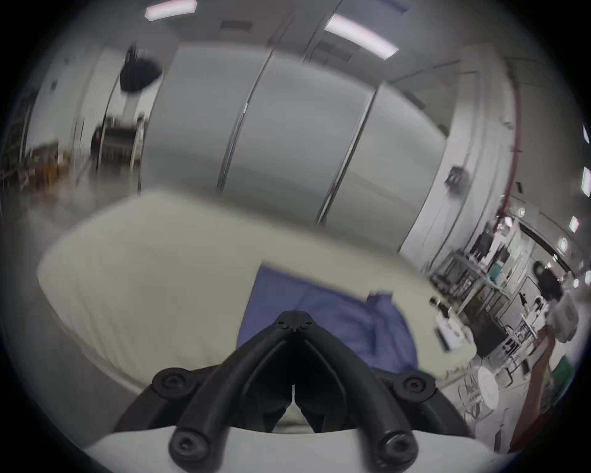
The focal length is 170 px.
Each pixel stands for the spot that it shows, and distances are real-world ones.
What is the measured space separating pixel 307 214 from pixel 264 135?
0.842 meters

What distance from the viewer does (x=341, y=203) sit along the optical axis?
1.673 m

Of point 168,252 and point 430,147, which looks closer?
point 168,252

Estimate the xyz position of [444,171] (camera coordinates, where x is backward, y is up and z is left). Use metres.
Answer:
(-2.030, 1.070, -2.413)

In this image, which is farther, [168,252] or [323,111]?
[323,111]

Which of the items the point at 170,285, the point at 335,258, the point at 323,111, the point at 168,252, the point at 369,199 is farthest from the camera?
the point at 369,199

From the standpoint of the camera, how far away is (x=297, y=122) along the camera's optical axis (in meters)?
1.300

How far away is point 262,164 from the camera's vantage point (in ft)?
4.687

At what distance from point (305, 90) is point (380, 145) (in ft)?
2.877

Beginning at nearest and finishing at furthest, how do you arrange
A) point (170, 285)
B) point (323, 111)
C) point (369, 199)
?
point (170, 285), point (323, 111), point (369, 199)

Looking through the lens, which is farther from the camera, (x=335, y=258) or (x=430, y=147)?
(x=430, y=147)

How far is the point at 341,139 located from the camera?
1.393 metres

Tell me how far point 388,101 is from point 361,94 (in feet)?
1.042

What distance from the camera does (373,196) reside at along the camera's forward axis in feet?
5.487

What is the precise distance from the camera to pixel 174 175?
4.392ft

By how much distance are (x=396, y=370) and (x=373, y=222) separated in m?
1.647

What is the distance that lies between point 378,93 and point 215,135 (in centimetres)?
159.7

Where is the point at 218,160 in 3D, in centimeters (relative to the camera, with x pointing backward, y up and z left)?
(-135.6, 67.5, 68.6)

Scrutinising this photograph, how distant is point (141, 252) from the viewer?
38.7cm

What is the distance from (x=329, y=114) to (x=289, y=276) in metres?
1.440

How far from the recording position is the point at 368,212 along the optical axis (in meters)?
1.748

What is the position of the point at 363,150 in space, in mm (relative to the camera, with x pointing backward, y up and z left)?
(-1456, 823, -647)

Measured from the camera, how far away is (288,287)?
0.539 m
